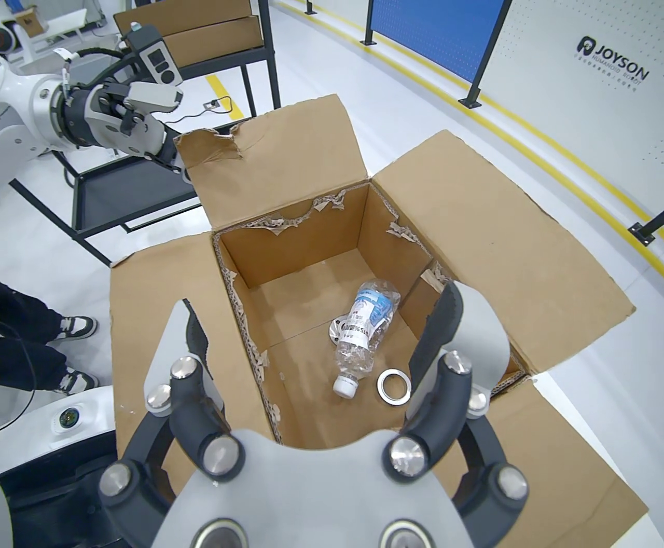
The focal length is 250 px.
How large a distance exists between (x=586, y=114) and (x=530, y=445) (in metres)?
2.04

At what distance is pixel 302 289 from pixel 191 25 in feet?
2.14

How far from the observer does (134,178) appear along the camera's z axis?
2.704 ft

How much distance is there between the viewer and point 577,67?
121.8 centimetres

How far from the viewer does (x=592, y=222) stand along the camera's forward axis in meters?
1.33

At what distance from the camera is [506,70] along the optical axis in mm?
1520

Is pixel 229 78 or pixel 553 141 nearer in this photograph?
pixel 553 141

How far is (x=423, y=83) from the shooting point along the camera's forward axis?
198.1cm

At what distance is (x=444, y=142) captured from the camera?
0.34m

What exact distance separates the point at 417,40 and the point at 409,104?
2.065 ft

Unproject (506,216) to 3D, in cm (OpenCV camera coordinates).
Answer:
(20.6, -6.8, 28.1)

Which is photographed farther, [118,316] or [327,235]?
[327,235]

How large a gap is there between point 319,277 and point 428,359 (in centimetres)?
38.3

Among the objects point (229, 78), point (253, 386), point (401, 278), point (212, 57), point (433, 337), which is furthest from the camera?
point (229, 78)

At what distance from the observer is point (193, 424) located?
0.07 meters

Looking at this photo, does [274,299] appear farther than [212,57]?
No

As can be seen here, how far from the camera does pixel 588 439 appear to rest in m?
0.33

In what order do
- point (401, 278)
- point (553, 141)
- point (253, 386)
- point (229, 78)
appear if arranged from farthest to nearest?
1. point (229, 78)
2. point (553, 141)
3. point (401, 278)
4. point (253, 386)

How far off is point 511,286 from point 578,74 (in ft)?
6.38

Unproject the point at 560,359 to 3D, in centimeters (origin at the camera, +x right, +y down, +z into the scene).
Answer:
(21.4, 7.6, 22.1)

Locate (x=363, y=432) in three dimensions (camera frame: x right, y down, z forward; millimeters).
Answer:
(49, 212, 342)

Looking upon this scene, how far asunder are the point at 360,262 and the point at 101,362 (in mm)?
1214

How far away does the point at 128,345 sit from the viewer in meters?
0.24
